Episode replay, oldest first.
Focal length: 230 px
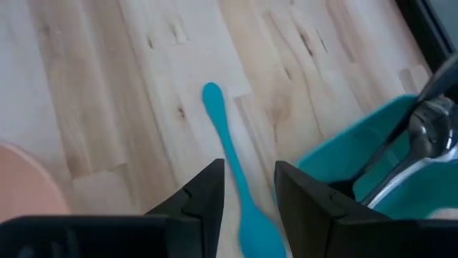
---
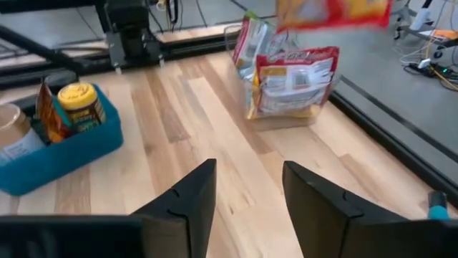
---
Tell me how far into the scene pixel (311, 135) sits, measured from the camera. 17.4 inches.
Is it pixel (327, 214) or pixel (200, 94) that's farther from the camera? Pixel (200, 94).
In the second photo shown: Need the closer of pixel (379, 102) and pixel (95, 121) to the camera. Pixel (95, 121).
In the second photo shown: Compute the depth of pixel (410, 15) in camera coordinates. 129.1 inches.
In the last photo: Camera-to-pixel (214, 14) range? 133.0 inches.
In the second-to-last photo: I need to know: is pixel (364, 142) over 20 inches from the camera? No.
